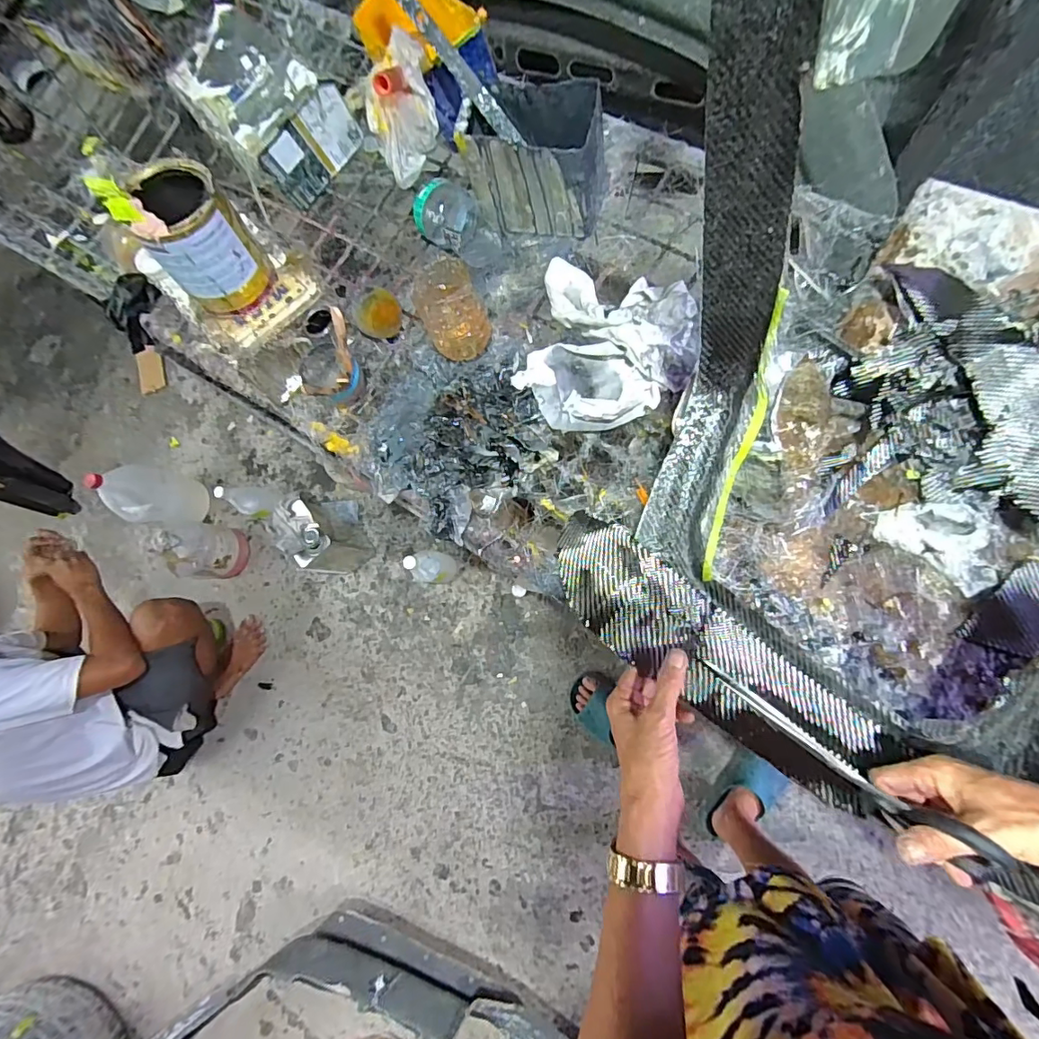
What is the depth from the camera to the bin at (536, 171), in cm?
64.2
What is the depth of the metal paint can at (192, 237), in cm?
57.5
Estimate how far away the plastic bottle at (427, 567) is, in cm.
127.6
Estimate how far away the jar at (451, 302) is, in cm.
63.4
